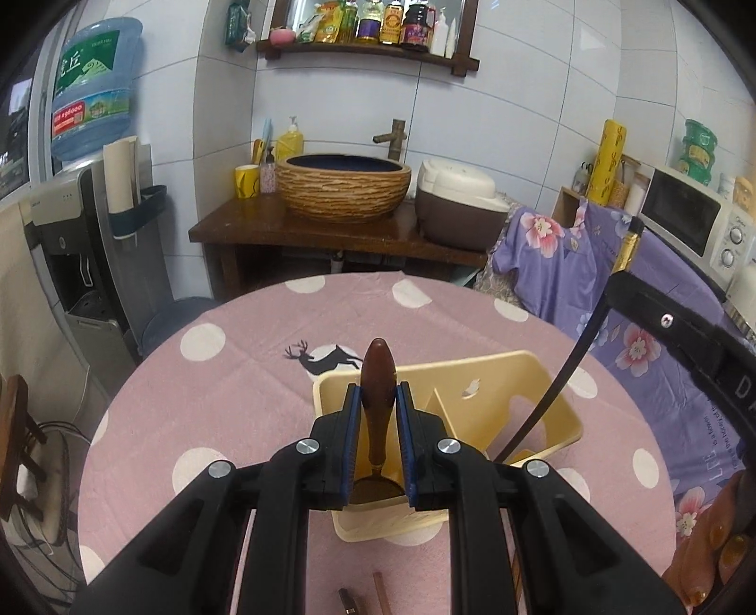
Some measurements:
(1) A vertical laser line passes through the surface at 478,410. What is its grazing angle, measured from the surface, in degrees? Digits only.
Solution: 9
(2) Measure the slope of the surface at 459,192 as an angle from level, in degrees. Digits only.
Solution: 77
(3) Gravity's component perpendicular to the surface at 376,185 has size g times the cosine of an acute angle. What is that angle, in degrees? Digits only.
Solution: 86
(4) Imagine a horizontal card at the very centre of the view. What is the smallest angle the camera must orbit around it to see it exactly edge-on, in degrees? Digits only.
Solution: 36
